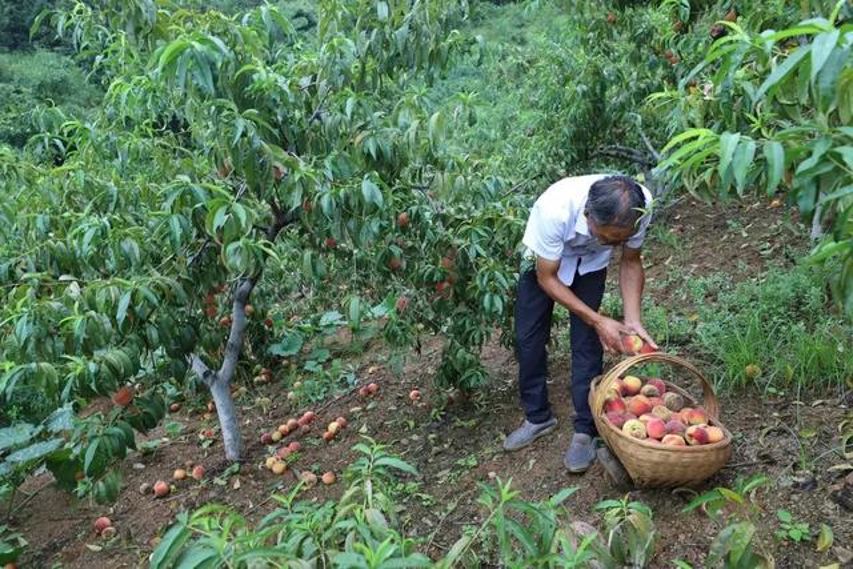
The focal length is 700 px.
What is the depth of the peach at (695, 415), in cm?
257.4
